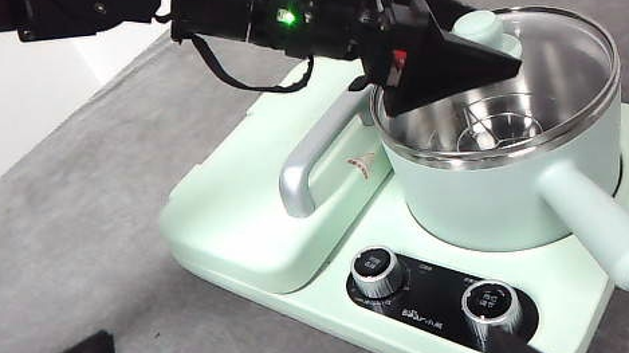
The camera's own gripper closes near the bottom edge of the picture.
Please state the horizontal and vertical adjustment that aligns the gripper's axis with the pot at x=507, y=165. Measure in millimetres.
right: 121 mm, down: 35 mm
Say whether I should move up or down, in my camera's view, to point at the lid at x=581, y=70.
up
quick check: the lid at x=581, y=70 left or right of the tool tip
right
